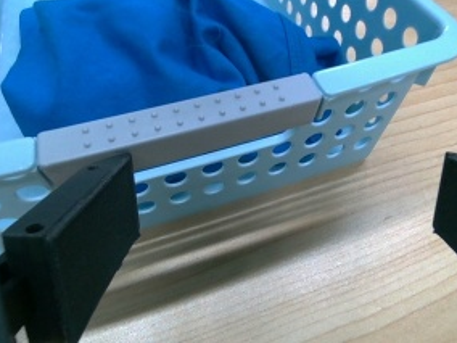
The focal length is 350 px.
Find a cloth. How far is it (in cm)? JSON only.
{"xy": [152, 45], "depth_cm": 13.5}
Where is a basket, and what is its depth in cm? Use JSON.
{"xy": [382, 61], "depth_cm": 11.4}
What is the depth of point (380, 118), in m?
0.158
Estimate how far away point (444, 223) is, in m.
0.092
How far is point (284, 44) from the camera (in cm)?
16.1
